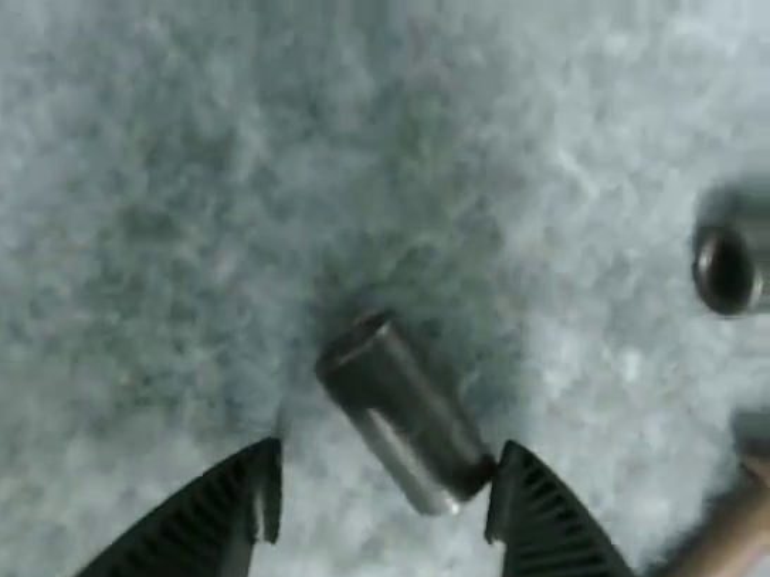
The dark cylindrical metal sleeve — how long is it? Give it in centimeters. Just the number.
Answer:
3.9
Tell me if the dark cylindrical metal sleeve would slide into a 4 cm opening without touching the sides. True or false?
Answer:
True.
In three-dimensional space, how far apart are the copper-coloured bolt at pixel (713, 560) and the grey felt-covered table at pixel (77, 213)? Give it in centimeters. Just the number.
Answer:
14.5
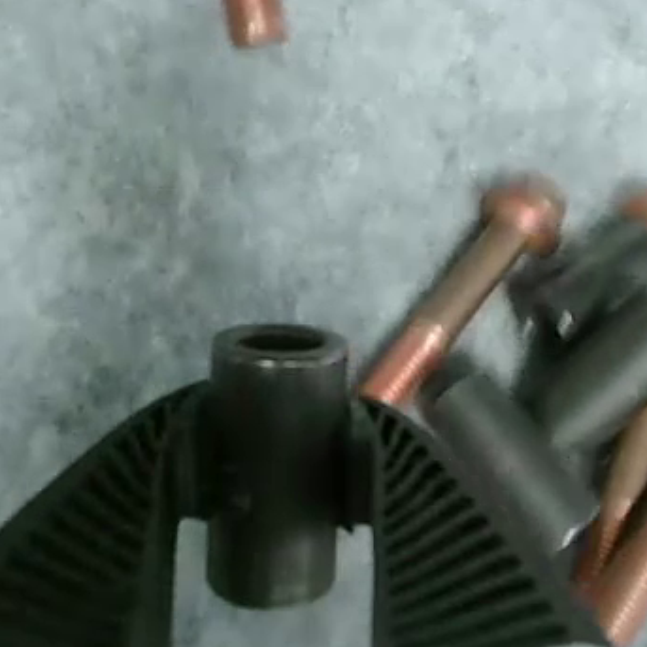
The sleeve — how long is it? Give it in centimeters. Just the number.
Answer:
3.8
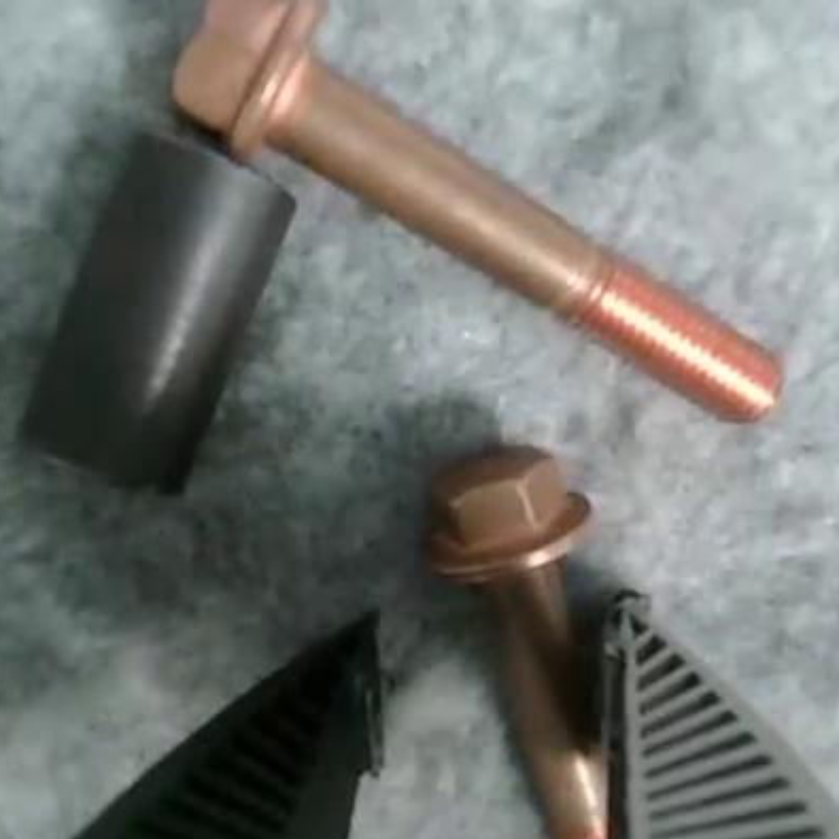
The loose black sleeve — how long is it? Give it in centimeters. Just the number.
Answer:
3.4
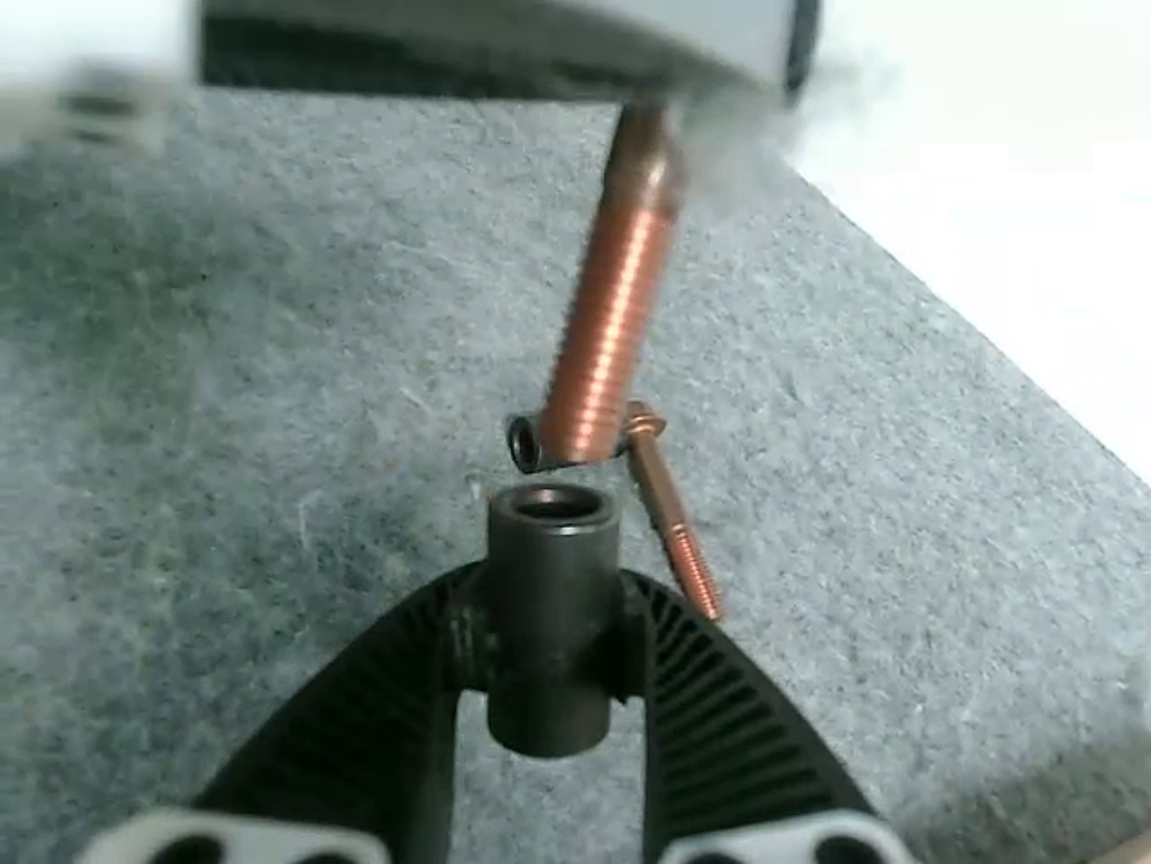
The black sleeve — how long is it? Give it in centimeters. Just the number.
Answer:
3.9
